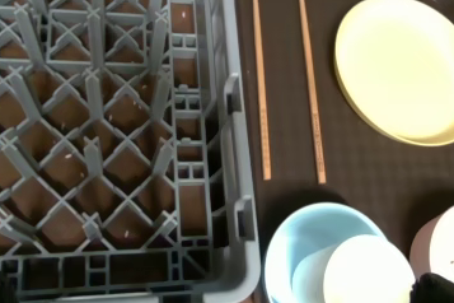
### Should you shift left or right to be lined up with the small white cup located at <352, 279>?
Right

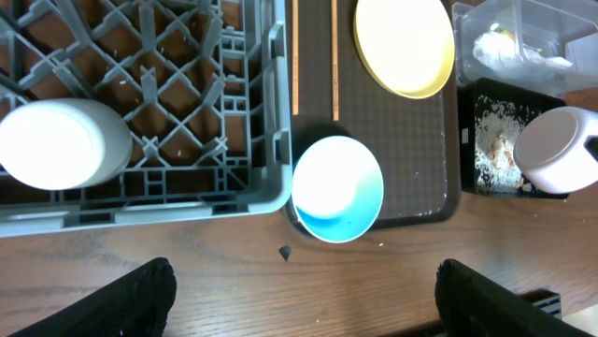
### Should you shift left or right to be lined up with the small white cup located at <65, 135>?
Left

